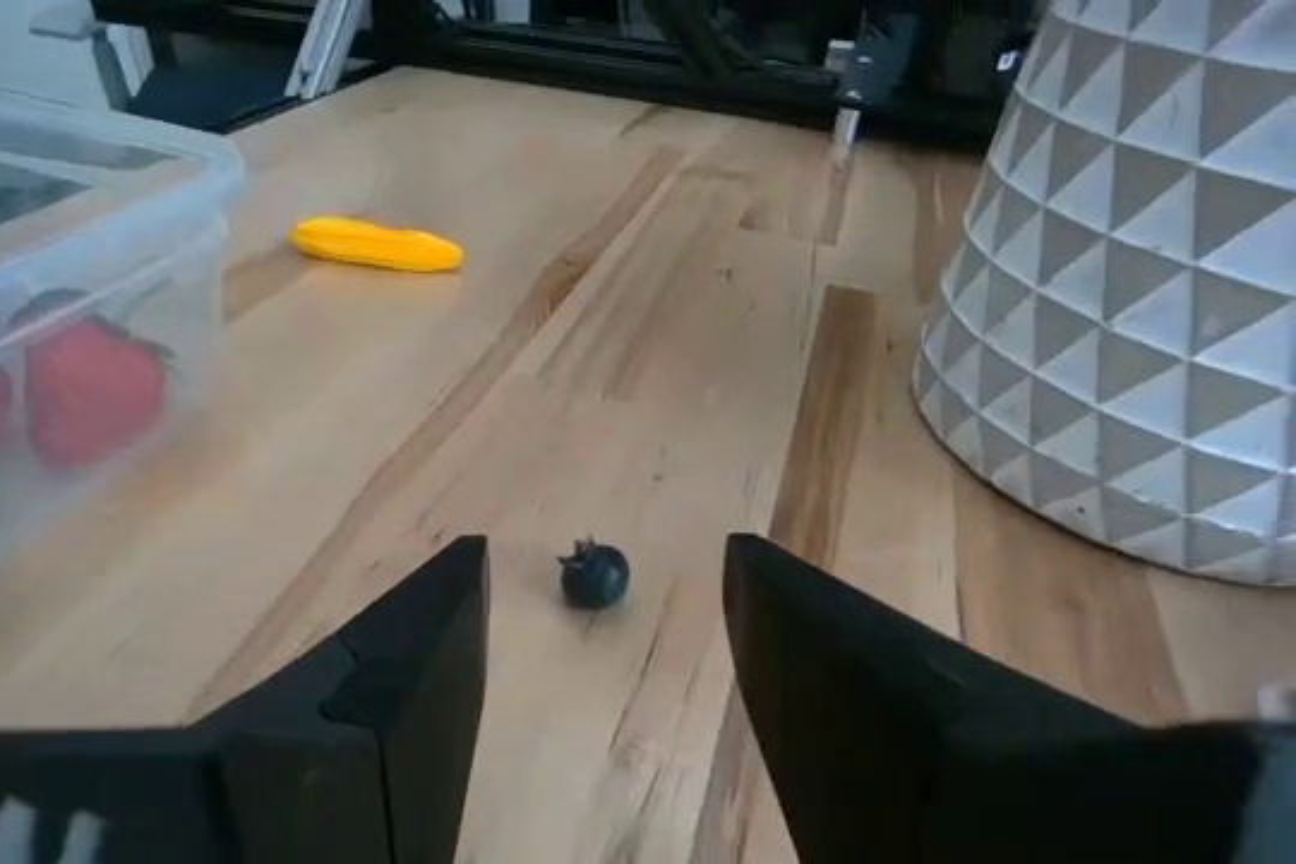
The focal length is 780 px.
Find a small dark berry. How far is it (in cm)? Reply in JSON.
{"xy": [594, 577], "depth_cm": 16.7}
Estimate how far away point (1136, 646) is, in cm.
16.9
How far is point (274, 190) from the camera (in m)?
0.354
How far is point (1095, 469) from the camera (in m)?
0.182
